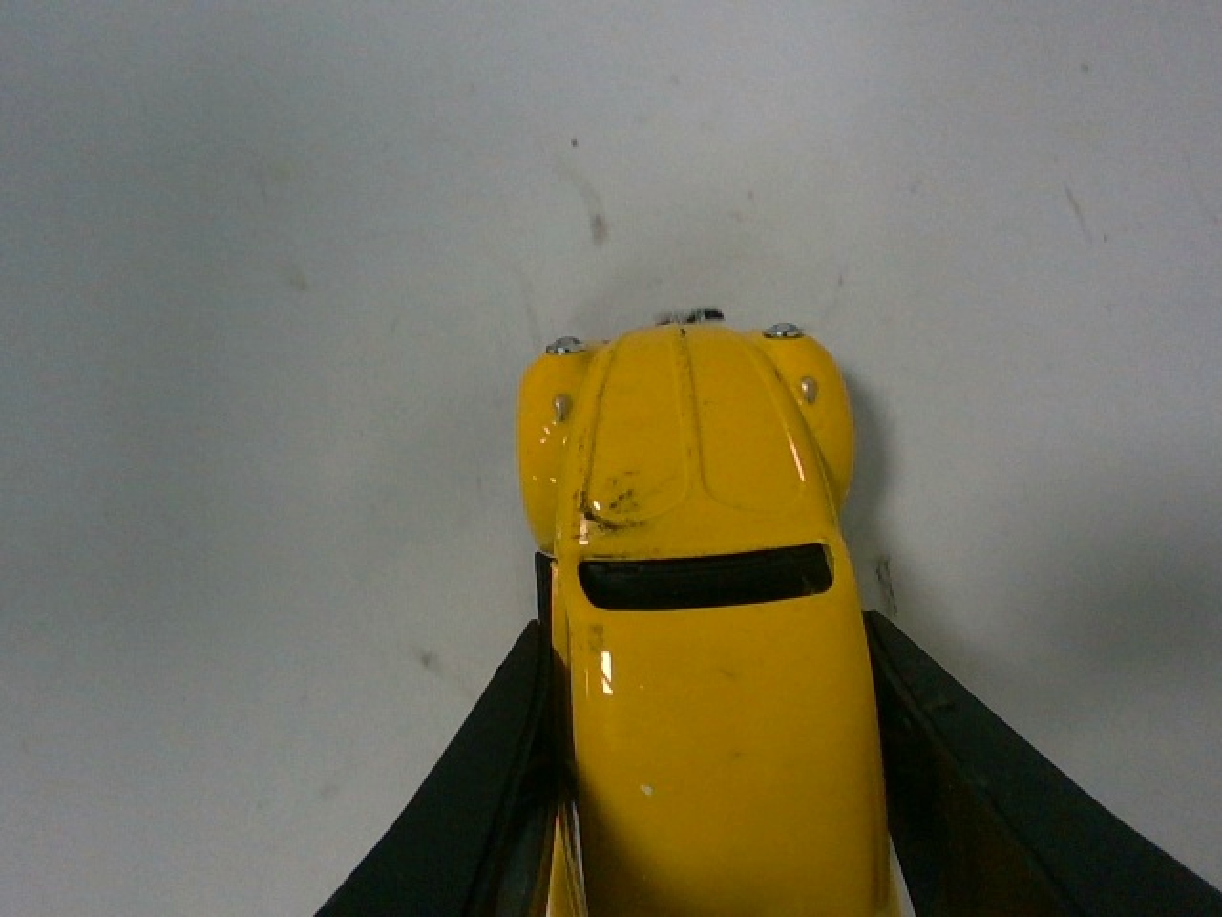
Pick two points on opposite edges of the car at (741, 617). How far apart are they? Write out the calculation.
Actual size ~ 3.5 cm
Edge pixels: (549, 631), (860, 609)
Size in pixels = sqrt((860 - 549)**2 + (631 - 609)**2) = 312 px
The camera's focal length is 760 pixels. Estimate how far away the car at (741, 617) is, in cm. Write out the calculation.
Distance = focal length * actual size / size in pixels = 760 * 3.5 / 312 = 8.5 cm
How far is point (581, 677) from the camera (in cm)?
8.2
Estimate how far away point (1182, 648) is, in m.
0.12
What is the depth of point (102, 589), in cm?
12.2
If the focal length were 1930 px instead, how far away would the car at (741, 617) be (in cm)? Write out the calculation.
Distance = focal length * actual size / size in pixels = 1930 * 3.5 / 312 = 21.7 cm
